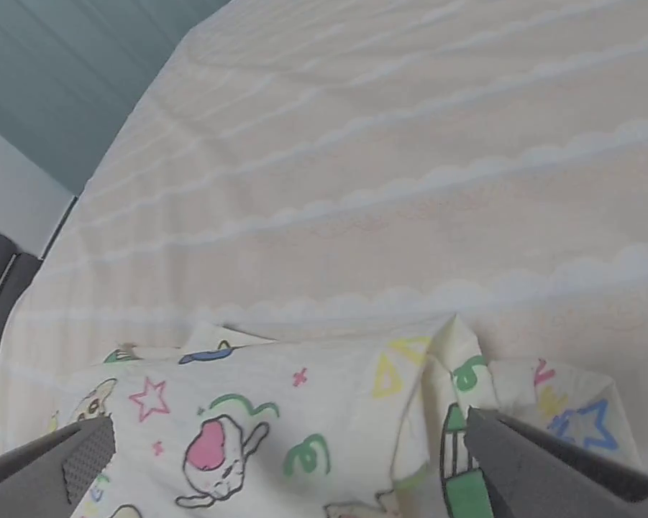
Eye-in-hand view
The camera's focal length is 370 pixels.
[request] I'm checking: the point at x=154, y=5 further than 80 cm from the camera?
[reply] Yes
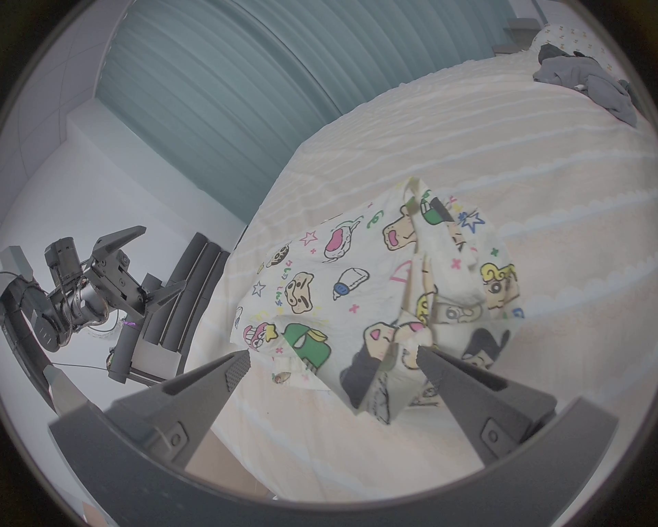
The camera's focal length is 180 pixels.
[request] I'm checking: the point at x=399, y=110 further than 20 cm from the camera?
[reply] Yes
